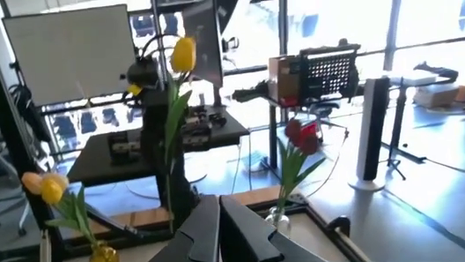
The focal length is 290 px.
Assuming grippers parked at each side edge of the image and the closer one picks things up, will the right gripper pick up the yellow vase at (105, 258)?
no

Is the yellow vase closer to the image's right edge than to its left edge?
no

